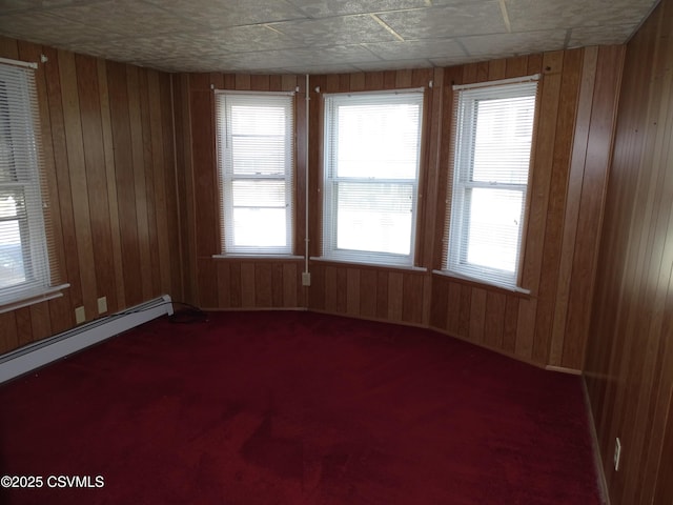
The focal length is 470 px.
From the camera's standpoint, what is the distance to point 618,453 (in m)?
1.97

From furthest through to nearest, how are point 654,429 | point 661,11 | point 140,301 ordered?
point 140,301
point 661,11
point 654,429

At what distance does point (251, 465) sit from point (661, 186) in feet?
7.11

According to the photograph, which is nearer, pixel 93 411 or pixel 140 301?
pixel 93 411

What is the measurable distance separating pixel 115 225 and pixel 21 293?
2.94ft

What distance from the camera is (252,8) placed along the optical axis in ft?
7.61

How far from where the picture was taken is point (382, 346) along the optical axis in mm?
3762

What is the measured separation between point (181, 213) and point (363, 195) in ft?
5.69

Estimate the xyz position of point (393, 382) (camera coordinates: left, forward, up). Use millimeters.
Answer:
(-389, 3170, -882)

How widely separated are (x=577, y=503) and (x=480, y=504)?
441 millimetres

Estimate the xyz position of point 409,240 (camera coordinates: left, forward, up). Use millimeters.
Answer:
(-647, 4129, 107)

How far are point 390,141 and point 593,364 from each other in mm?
2305

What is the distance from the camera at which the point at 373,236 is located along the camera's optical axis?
14.0 feet

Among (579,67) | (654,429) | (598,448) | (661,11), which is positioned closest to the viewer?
(654,429)

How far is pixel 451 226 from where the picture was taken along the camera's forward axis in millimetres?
3873

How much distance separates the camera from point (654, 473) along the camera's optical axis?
1.52 metres

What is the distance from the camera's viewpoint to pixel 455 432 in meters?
2.60

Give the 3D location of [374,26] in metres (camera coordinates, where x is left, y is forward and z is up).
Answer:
(-0.22, 2.61, 1.26)

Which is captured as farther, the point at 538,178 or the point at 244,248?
the point at 244,248

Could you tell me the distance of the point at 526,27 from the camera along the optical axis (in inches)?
102

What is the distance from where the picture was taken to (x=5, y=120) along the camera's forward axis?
116 inches

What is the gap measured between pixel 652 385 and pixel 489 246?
2085 millimetres

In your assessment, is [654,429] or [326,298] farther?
[326,298]
